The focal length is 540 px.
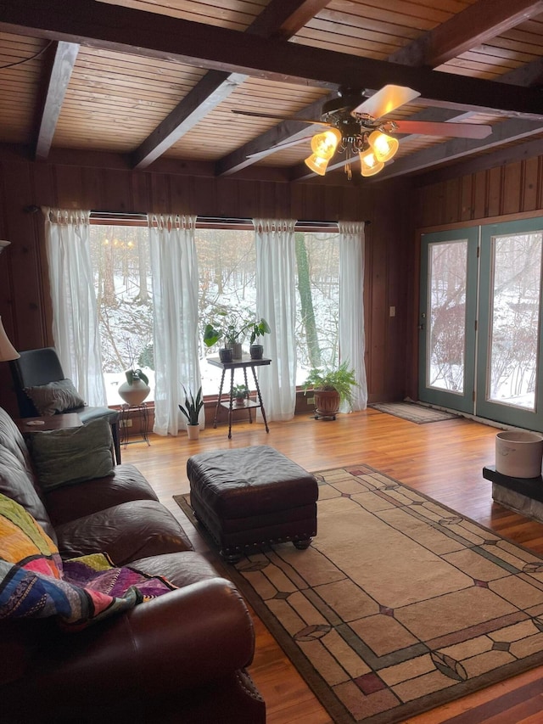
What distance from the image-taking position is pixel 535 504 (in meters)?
3.28

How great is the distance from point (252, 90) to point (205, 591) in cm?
309

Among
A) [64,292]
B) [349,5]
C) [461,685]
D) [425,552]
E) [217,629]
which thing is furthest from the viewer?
[64,292]

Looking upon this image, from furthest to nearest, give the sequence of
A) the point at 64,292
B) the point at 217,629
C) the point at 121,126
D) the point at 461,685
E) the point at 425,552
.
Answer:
the point at 64,292 → the point at 121,126 → the point at 425,552 → the point at 461,685 → the point at 217,629

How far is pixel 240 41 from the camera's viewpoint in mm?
2457

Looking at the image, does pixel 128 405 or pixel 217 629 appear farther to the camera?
pixel 128 405

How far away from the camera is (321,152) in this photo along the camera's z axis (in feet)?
9.12

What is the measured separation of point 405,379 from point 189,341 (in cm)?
291

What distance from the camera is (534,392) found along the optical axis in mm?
5176

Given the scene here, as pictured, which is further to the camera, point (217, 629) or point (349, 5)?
point (349, 5)

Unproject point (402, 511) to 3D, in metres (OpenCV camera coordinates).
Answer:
(0.84, 0.95, 3.45)

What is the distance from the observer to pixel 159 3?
7.91ft

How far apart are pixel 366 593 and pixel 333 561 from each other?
327mm

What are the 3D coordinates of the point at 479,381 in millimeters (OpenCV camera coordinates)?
(2214, 207, 5738)

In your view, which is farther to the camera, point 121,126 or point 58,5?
point 121,126

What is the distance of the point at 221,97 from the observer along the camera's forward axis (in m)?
3.13

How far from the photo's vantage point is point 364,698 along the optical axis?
191 cm

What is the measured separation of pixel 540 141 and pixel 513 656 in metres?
4.42

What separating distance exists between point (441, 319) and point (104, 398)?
12.5 feet

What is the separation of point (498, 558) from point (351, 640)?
1067 millimetres

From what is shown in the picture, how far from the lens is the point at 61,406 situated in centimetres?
424

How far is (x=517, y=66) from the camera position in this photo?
3.25m

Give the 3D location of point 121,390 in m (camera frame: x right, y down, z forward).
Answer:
(-1.41, 0.27, 5.08)
